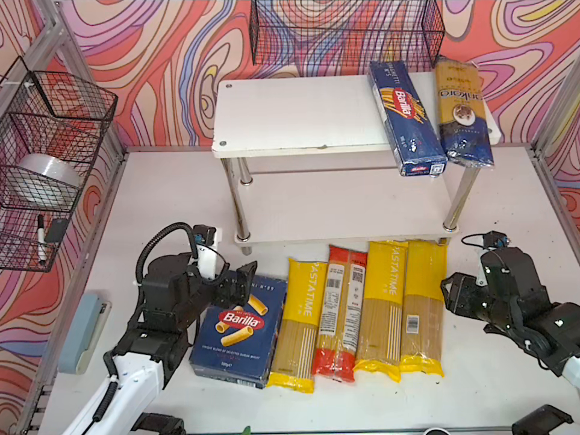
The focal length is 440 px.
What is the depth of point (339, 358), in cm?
82.5
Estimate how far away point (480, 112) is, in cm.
78.8
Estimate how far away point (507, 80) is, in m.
1.127
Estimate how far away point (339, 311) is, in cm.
90.1
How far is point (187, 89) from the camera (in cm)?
113.2
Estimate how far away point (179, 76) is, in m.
1.101
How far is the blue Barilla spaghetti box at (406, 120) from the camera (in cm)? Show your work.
Opposite edges: (384, 126), (429, 113)
True size: about 8.3 cm
Size in pixels = sqrt((429 - 384)^2 + (126 - 113)^2) = 47 px
Depth = focal length * true size / size in pixels = 440 * 8.3 / 47 = 77.7 cm
